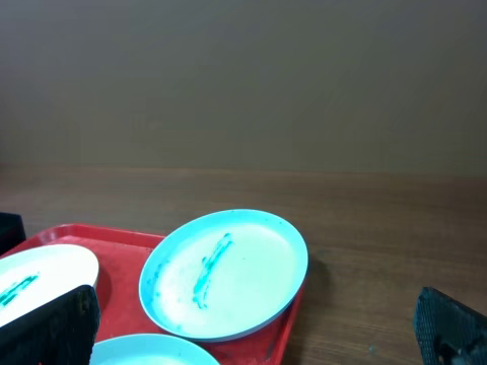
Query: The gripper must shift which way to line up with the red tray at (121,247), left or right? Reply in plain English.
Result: To bring the tool in line with the red tray at (121,247), nudge it left.
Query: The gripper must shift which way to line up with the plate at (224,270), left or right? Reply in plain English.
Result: To bring the tool in line with the plate at (224,270), nudge it left.
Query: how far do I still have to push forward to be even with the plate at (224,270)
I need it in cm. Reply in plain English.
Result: The plate at (224,270) lies ahead of the gripper tips, along the gripper axis, by 22.3 cm.
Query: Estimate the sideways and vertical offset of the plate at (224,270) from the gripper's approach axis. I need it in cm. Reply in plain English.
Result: The in-plane displacement from the gripper axis to the plate at (224,270) amounts to 3.8 cm left and 17.4 cm down.
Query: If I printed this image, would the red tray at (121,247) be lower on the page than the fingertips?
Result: No.
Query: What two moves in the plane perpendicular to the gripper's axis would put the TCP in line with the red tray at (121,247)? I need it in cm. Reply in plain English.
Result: The in-plane displacement from the gripper axis to the red tray at (121,247) amounts to 19.0 cm left and 20.2 cm down.
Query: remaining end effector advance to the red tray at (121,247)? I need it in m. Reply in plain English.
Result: In the gripper's forward direction, the gap from the tips to the red tray at (121,247) measures 0.303 m.
